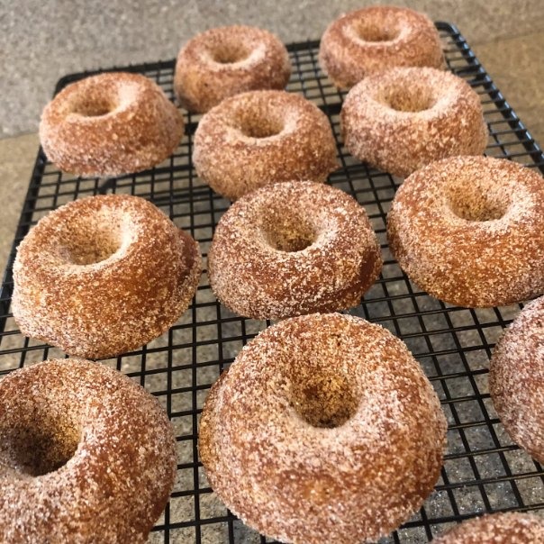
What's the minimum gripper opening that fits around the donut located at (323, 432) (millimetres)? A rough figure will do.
roughly 79 mm
